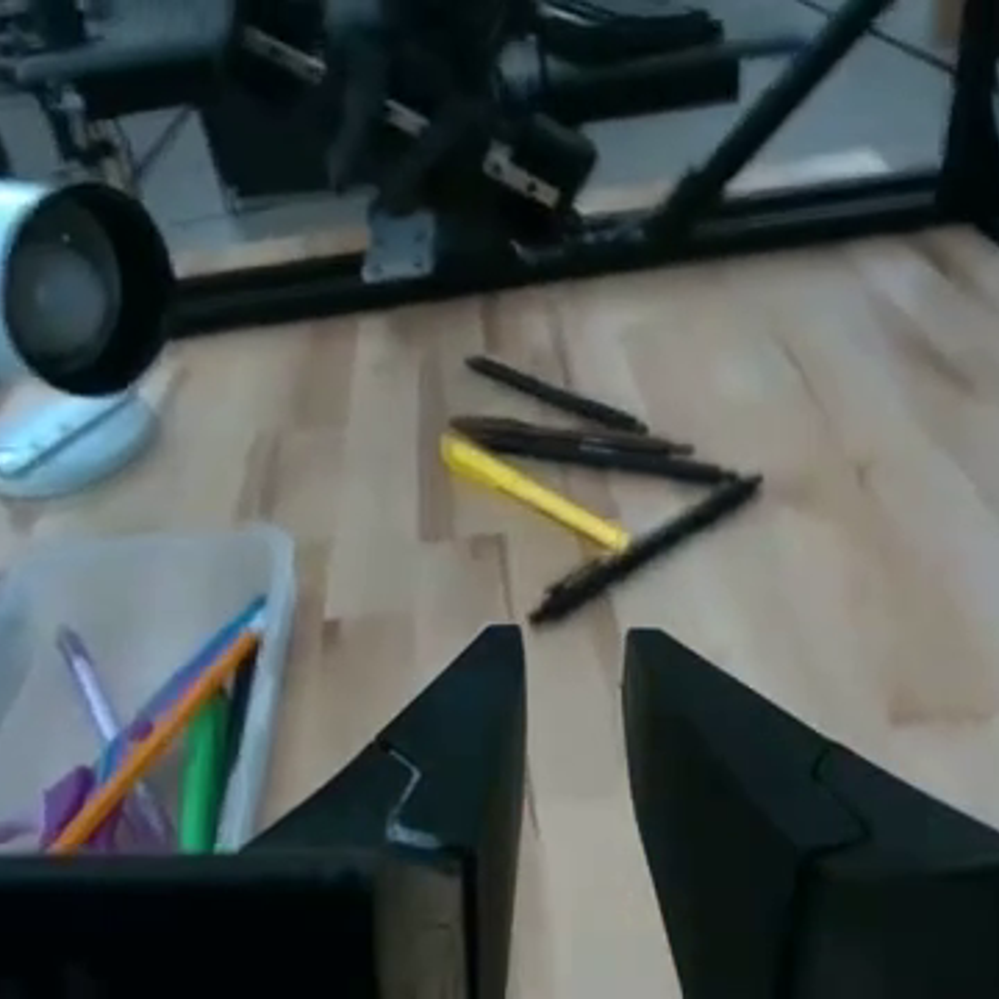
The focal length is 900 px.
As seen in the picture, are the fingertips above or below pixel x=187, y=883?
Above.
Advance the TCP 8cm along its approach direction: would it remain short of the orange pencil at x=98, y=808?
Yes.
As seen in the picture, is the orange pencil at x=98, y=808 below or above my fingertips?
Below.
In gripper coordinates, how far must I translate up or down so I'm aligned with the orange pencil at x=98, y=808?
Down by 149mm.
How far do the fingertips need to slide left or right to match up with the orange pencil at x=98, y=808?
Left by 147mm.
